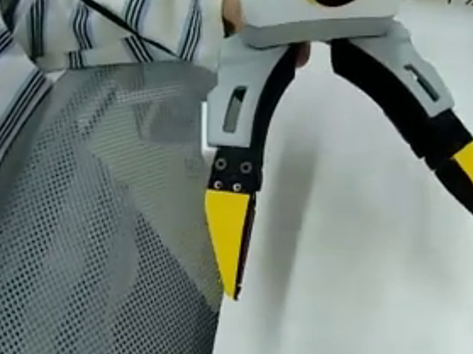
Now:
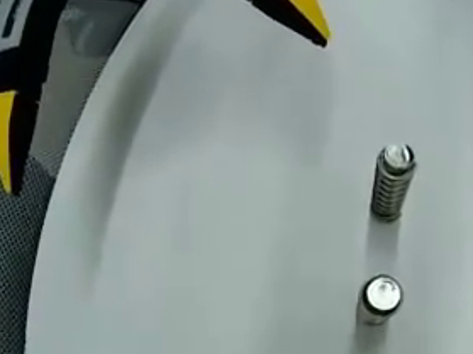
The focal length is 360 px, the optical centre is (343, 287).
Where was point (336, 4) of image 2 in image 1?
hidden
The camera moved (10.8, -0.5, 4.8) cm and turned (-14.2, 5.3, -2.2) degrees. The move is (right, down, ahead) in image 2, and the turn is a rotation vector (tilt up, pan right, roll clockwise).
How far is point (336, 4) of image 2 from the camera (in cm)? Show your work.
In image 1: hidden, so can't triangulate
Depth ~ 21.4 cm
